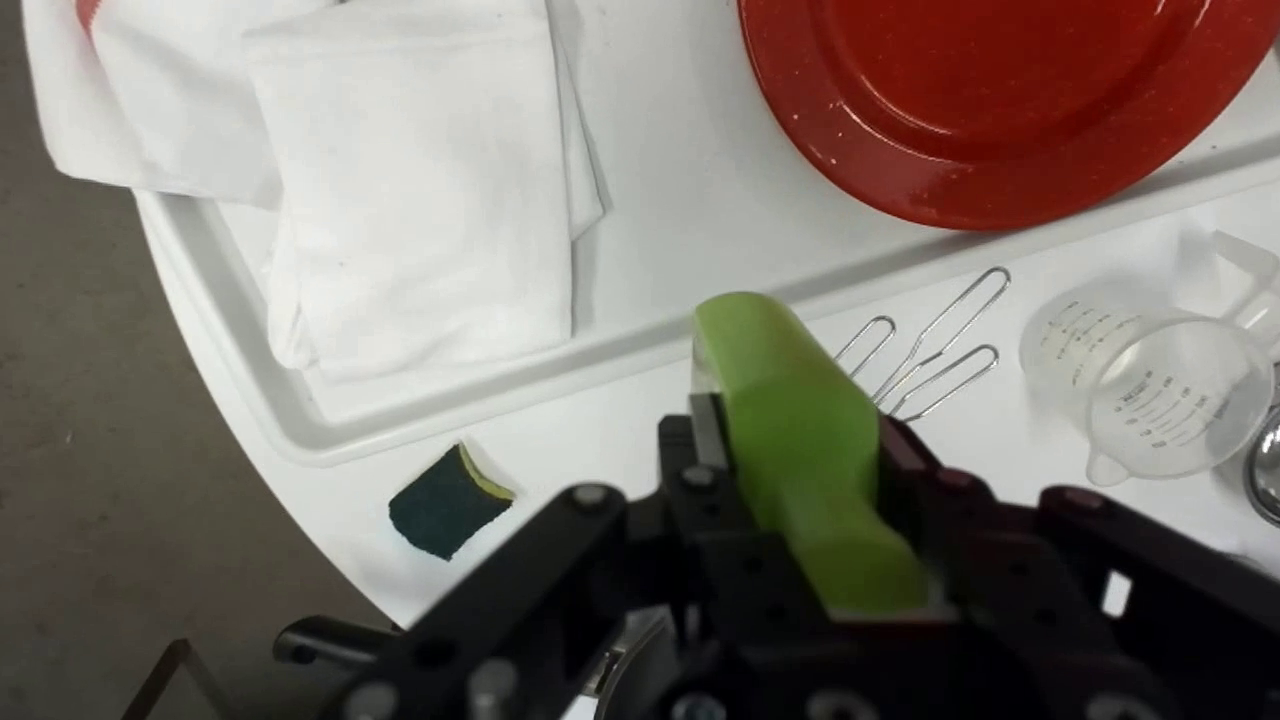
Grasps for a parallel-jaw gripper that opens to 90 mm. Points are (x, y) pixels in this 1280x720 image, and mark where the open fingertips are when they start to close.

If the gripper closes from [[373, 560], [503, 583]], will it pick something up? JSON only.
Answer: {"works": false, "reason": "misses"}

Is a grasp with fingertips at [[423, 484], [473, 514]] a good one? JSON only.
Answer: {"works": false, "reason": "too_narrow"}

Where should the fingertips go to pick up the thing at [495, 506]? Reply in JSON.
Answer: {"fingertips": [[407, 461], [490, 534]]}

